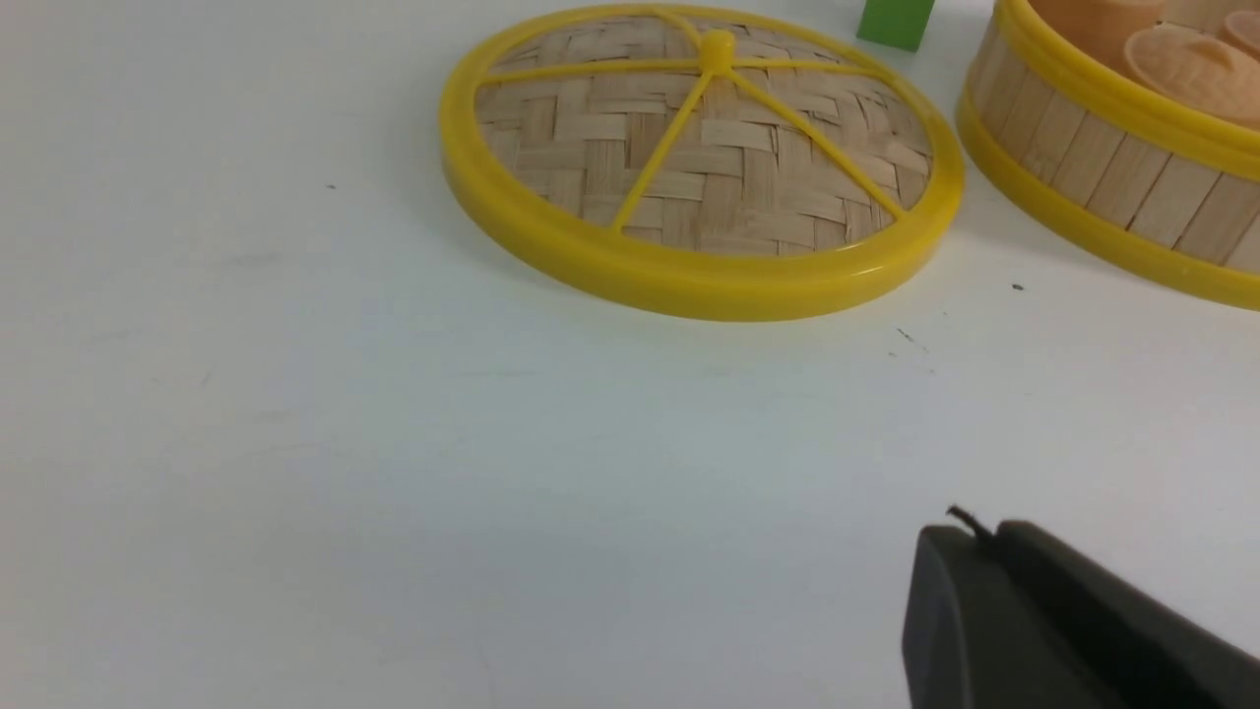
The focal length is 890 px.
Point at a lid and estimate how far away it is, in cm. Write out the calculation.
Position in the image: (715, 151)
Edges: (443, 119), (956, 205)
Apparent size = √((956 - 443)² + (205 - 119)²) = 520 px
Physical size ≈ 20.0 cm
Depth = focal length × physical size / apparent size = 890 × 20.0 / 520 = 34.2 cm
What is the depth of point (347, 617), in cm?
21.3
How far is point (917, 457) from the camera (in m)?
0.272
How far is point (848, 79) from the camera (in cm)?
38.2
